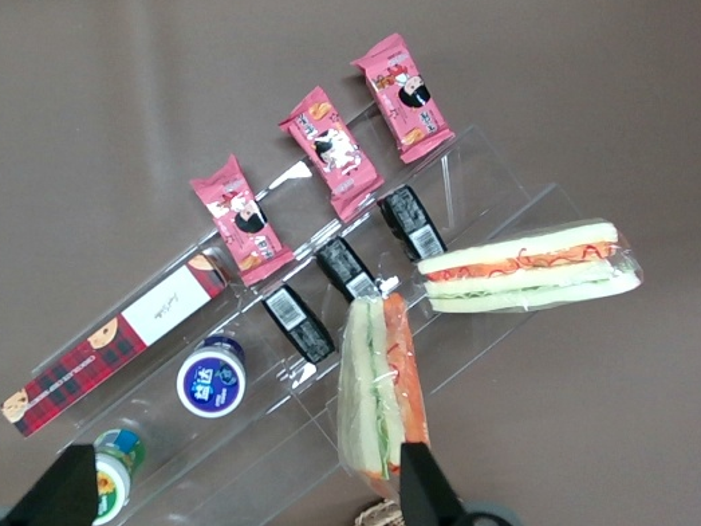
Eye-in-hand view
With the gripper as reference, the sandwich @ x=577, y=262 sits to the right.
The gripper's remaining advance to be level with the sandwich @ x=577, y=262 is 201 millimetres.
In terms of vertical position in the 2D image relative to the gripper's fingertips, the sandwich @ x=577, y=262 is further up.
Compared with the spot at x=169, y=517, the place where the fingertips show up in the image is higher.
